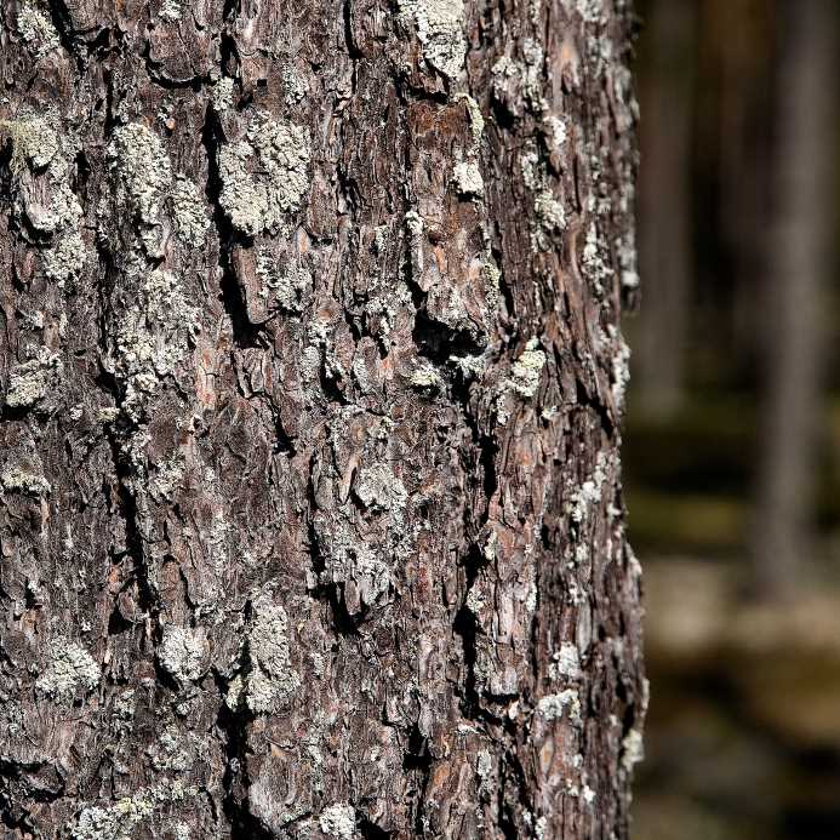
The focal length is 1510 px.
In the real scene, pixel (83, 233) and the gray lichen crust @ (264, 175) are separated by 7.3 centimeters, point to point.
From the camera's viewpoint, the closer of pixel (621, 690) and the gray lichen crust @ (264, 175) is the gray lichen crust @ (264, 175).
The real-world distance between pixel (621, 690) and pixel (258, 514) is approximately 19.7 centimeters.
